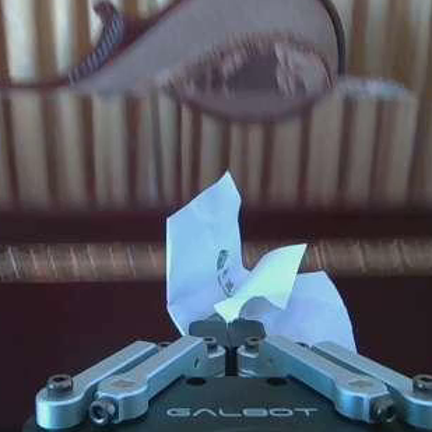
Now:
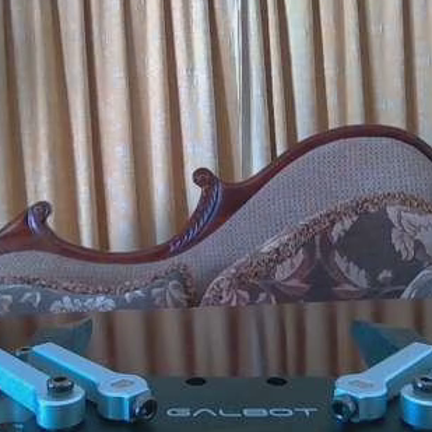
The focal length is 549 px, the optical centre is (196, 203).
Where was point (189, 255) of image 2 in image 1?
[87, 85]
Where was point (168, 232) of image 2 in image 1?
[68, 62]
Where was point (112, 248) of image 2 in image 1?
[11, 75]
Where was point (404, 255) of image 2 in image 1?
[286, 91]
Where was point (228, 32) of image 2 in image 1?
out of view
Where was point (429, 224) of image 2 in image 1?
[313, 66]
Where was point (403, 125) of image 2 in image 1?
out of view
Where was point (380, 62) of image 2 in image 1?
out of view
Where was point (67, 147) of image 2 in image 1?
out of view
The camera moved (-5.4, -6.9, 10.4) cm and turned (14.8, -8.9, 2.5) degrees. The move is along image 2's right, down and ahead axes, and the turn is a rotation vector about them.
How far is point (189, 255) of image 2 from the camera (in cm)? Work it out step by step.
Same point in image 1: (87, 85)
Lens distortion: small
Corrected for the turn = (87, 85) rotated by (-14.8, 8.9, -2.5) degrees = (174, 232)
Shift in y = 232 - 255 = -23 px
Pixels from centre = 232 - 203 = 29 px
Depth = (focal length * move down - pixels from centre * move ahead) / shift = (549 * (-6.9) - 29 * 10.4) / (-23) = (-3788.1 - 301.6) / (-23) = -4089.7 / (-23) = 177.8 cm
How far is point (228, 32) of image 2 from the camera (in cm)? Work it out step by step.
Same point in image 1: out of view, so can't triangulate
Estimated depth ~ 228.5 cm
